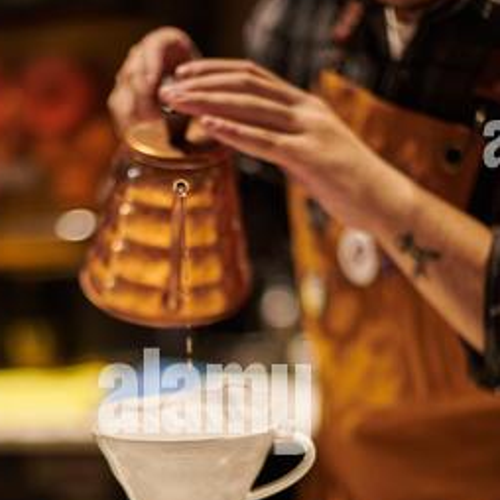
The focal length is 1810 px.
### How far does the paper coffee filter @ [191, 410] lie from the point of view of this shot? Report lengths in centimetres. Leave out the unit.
120.2

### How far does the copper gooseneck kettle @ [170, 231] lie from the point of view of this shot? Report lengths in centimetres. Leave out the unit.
132.7

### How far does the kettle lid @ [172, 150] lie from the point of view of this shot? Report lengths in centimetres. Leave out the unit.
130.9

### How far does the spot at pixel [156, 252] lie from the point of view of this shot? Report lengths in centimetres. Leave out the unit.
133.6

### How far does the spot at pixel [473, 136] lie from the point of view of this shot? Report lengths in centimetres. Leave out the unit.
155.7

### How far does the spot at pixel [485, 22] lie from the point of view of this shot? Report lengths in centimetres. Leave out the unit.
152.3

